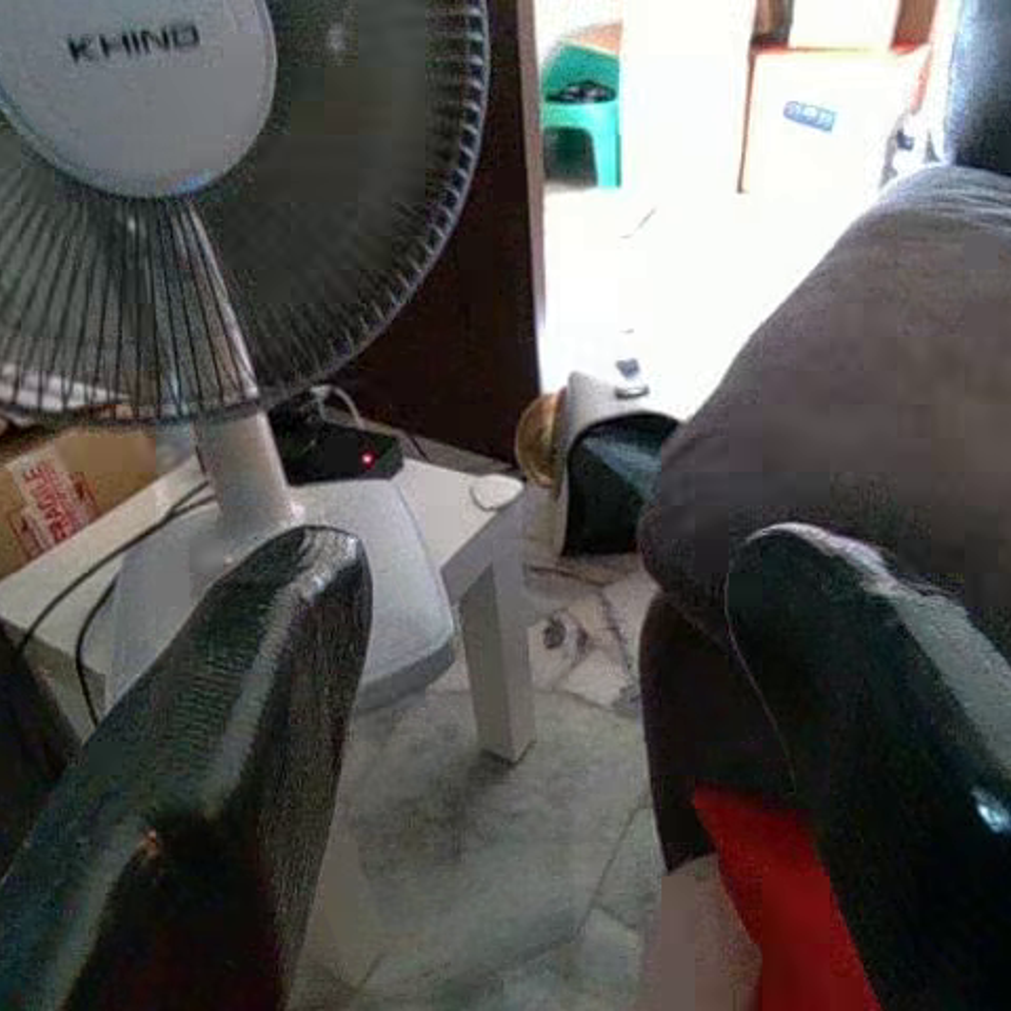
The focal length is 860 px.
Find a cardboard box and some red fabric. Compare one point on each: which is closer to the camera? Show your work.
Cardboard box: at (36, 489), depth ≈ 80.1 cm
Red fabric: at (776, 879), depth ≈ 38.9 cm
Compare the depths: 38.9 < 80.1
Answer: red fabric
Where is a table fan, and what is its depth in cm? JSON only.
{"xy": [106, 211], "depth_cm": 34.3}
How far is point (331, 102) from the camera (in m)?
0.39
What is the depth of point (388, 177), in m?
0.42
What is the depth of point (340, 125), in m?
0.40
